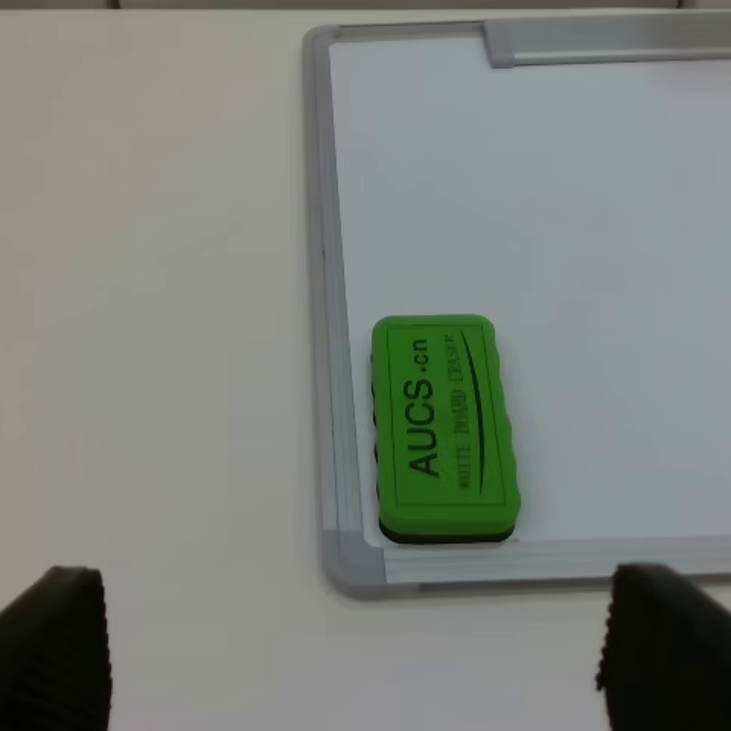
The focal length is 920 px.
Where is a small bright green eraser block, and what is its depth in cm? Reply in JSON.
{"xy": [445, 457], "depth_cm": 38.9}
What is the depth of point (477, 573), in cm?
38.2
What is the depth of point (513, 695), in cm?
35.8
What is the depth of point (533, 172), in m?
0.526
